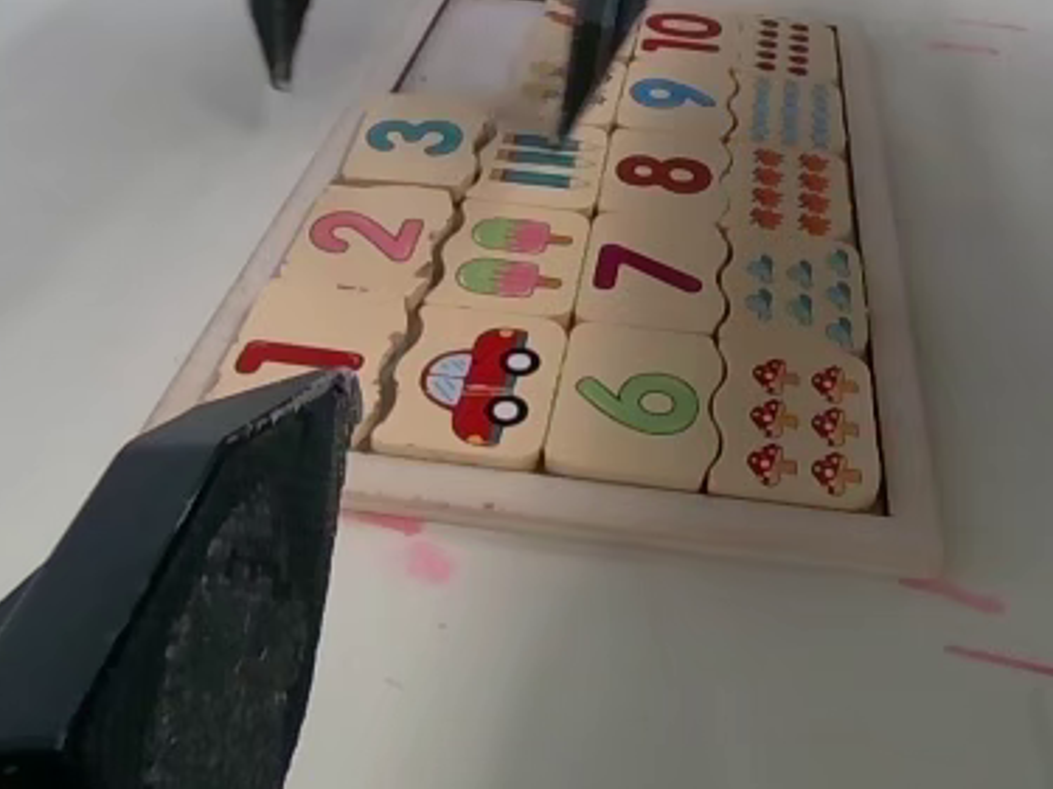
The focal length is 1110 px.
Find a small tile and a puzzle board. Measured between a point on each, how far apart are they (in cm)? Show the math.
Small tile: at (633, 405), depth ≈ 19.4 cm
Puzzle board: at (624, 329), depth ≈ 20.9 cm
Gap in the image plane ≈ 1.3 cm
Depth gap = 20.9 − 19.4 = 1.5 cm
Total distance = √(gap in the image plane² + depth gap²) = √(1.3² + 1.5²) = 2.0 cm
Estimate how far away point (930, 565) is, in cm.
17.5
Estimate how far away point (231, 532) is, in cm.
7.1
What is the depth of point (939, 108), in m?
0.30
